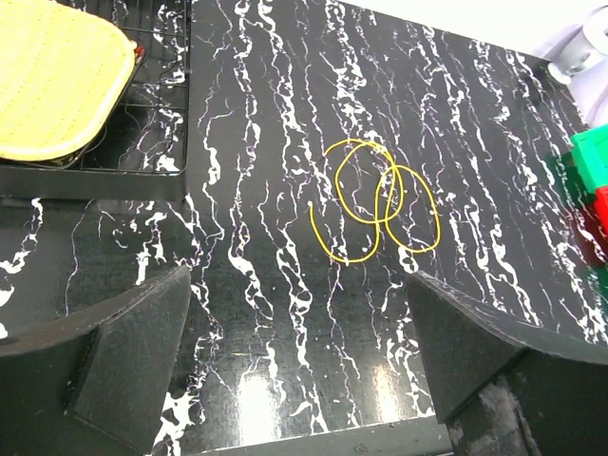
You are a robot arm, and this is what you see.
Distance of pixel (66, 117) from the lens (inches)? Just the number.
14.3
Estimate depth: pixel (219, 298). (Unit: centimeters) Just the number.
38.1
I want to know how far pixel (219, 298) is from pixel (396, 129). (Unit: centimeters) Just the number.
38.6
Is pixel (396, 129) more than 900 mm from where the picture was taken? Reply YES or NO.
NO
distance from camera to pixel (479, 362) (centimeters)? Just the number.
9.2
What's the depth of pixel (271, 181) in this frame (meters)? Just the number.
0.464
